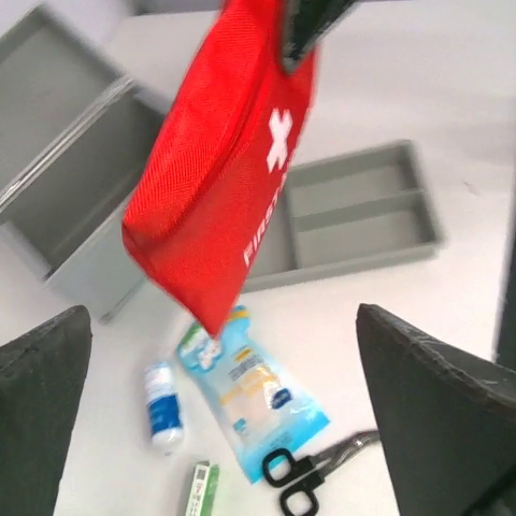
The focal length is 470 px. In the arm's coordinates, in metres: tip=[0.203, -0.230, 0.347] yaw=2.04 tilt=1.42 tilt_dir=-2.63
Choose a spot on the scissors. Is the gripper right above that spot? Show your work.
Scissors: pixel (303, 473)
Going straight down, the gripper lands at: (344, 454)
Gap right in the image ≈ -0.039 m
Gap up in the image ≈ -0.014 m
Image right, in the arm's axes = (cos(yaw), sin(yaw)) = (cos(2.04), sin(2.04)) = (-0.452, 0.892)
Image up, in the arm's axes = (-sin(yaw), cos(yaw)) = (-0.892, -0.452)
Move = gap right × image right + gap up × image up = -0.039 × (-0.452, 0.892) + (-0.014) × (-0.892, -0.452) = (0.030, -0.028) m
New position = tip + move = (0.203, -0.230) + (0.030, -0.028) = (0.233, -0.258) m
Length of the move = √(0.030² + (-0.028)²) = 0.041 m
Lined up (within 0.02 m)? 0.041 ≥ 0.02, so no
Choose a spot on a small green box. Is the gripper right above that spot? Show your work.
Small green box: pixel (201, 489)
Going straight down, the gripper lands at: (344, 454)
Gap right in the image ≈ -0.127 m
Gap up in the image ≈ -0.027 m
Image right, in the arm's axes = (cos(yaw), sin(yaw)) = (cos(2.04), sin(2.04)) = (-0.452, 0.892)
Image up, in the arm's axes = (-sin(yaw), cos(yaw)) = (-0.892, -0.452)
Move = gap right × image right + gap up × image up = -0.127 × (-0.452, 0.892) + (-0.027) × (-0.892, -0.452) = (0.081, -0.101) m
New position = tip + move = (0.203, -0.230) + (0.081, -0.101) = (0.284, -0.331) m
Length of the move = √(0.081² + (-0.101)²) = 0.129 m
Lined up (within 0.02 m)? 0.129 ≥ 0.02, so no
